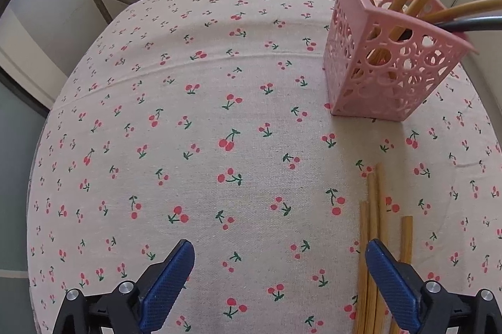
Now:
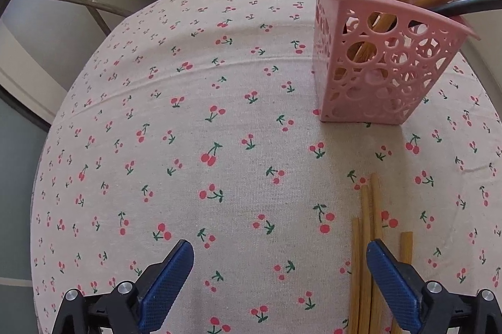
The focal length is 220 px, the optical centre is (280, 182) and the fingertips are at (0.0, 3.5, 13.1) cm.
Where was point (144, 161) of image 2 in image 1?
[158, 145]
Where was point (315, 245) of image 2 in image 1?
[328, 226]
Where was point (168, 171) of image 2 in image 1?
[185, 155]
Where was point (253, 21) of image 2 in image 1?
[266, 16]
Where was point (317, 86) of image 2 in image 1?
[328, 82]
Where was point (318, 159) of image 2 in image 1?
[330, 149]
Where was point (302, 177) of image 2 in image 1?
[315, 164]
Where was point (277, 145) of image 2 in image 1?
[292, 134]
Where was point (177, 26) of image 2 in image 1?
[188, 15]
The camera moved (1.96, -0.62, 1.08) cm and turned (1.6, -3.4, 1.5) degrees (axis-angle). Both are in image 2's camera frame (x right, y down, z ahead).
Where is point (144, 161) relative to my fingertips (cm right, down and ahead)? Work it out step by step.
Same point in image 1: (158, 145)
Lens distortion: too large to triangulate
Depth by eye ≈ 15.1 cm
Right of the camera ≈ -10.9 cm
Down from the camera ≈ -1.7 cm
Offset = (right, down, depth) − fingertips = (-10.9, -1.7, 15.1) − (0.0, 3.5, 13.1) = (-10.9, -5.2, 2.0) cm
Would closing now pinch that exact spot? no
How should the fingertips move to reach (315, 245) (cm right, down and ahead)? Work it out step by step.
Same point in image 1: (328, 226)
Lens distortion: small
Corrected for the turn = (328, 226) rotated by (-1.6, 3.4, -1.5) degrees = (343, 232)
Disparity in x = 343 − 315 = 28 px
Pixels from centre = 343 − 280 = 63 px
Depth = (focal length × move right − pixels from centre × move ahead) / disparity = (220 × 1.96 − 63 × 1.08) / 28 = (431.2 − 68.04) / 28 = 363.16 / 28 = 13.0 cm
Right of the camera ≈ 2.1 cm
Down from the camera ≈ 3.9 cm
Offset = (right, down, depth) − fingertips = (2.1, 3.9, 13.0) − (0.0, 3.5, 13.1) = (2.1, 0.4, -0.1) cm
Would closing now pinch that exact spot? maybe
